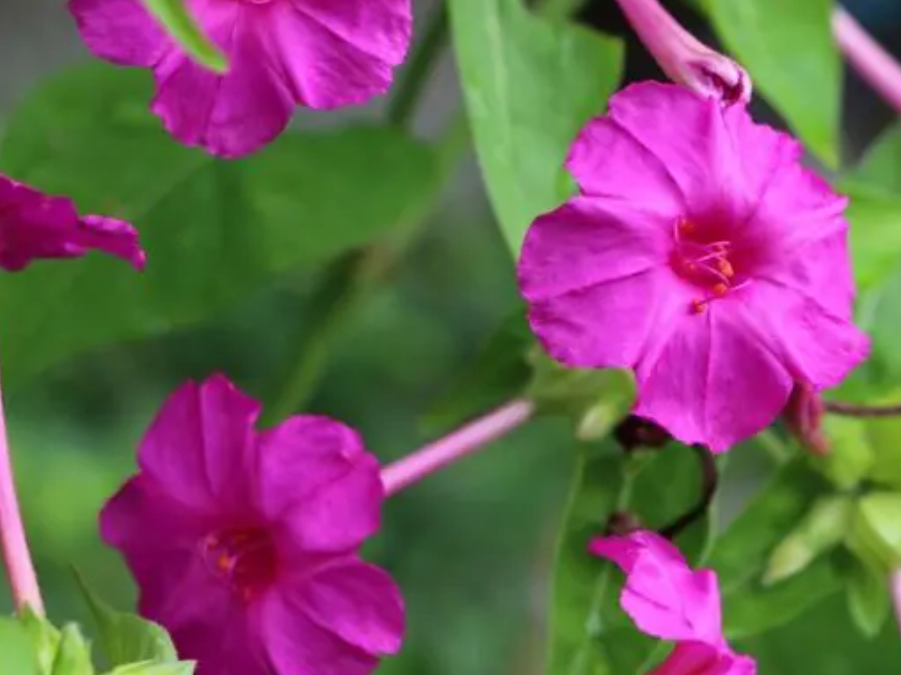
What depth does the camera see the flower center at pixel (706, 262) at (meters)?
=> 0.207m.
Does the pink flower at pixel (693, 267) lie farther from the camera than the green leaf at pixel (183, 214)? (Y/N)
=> N.
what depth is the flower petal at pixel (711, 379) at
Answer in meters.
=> 0.199m.
